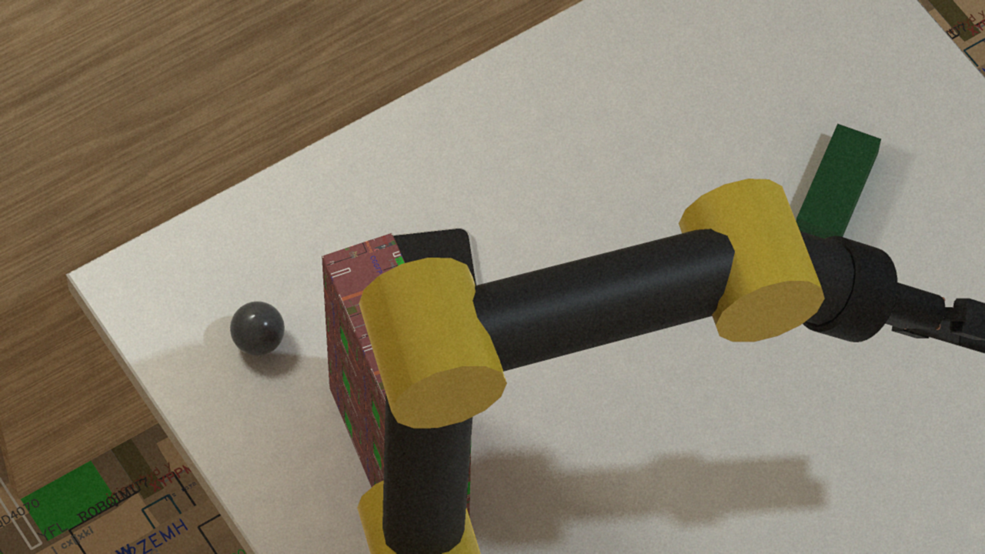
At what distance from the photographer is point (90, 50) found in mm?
2962

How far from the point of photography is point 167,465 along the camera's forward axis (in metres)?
3.58

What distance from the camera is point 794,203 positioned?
9.081 feet

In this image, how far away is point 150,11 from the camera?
297.0 centimetres

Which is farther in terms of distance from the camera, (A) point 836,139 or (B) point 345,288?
(A) point 836,139

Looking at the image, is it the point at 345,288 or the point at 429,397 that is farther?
the point at 345,288

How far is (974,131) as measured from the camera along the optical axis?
9.213 ft

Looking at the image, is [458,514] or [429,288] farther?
[458,514]

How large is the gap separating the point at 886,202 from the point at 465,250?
364mm

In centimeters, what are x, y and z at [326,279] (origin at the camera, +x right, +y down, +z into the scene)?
(-12.8, 0.2, 249.9)

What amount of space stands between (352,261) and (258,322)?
0.19 metres

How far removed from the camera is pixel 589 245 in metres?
2.74

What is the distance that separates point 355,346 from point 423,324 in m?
0.35

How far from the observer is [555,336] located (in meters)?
2.17

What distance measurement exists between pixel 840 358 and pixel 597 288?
1.826 feet

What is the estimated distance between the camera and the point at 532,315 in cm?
216.3

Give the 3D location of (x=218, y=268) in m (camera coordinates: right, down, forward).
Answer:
(-0.230, -0.007, 2.726)

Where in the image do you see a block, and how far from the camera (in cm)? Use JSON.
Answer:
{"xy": [838, 182], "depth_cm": 275.2}
